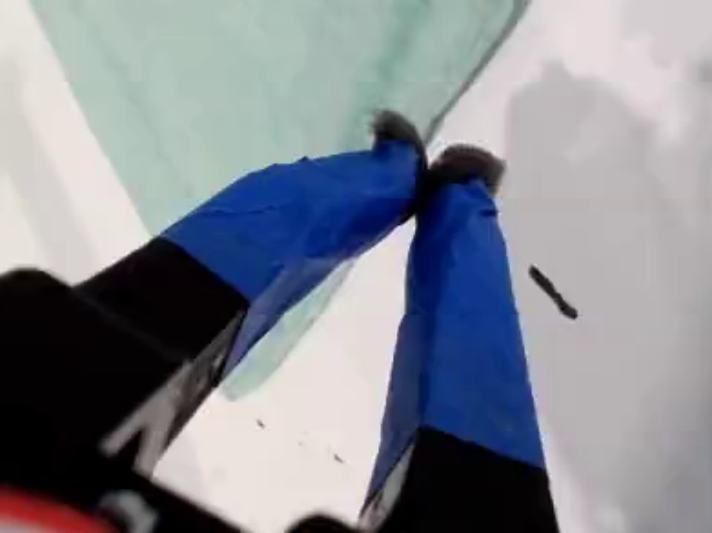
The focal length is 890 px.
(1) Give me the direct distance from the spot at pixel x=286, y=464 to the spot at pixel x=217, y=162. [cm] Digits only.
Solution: 10.4
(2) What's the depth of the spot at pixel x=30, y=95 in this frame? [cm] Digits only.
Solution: 38.4
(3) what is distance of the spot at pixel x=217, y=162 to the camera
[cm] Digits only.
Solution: 30.0
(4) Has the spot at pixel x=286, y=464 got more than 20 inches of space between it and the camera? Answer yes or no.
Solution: No.
